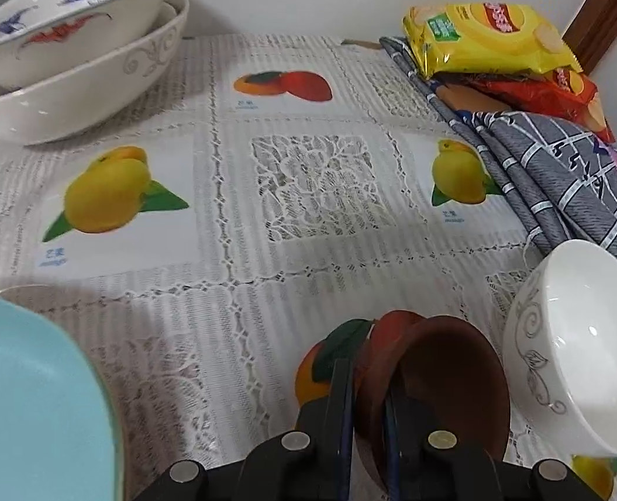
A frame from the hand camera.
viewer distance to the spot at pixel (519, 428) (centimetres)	15.3
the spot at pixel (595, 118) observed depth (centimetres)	30.1
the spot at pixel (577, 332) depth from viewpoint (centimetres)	17.0
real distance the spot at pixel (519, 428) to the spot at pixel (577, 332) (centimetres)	7.2
